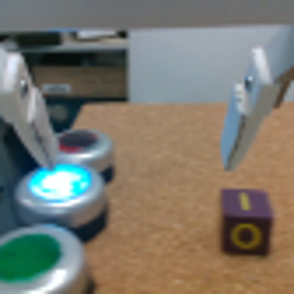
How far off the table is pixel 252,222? 30mm
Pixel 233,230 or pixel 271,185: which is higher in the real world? Pixel 233,230
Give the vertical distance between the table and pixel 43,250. 35mm
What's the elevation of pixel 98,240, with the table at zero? 0mm
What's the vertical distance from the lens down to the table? 198mm
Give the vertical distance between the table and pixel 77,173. 44mm
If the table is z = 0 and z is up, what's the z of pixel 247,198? 36mm
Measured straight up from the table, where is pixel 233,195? 36mm
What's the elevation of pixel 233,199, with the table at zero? 36mm
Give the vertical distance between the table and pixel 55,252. 36mm
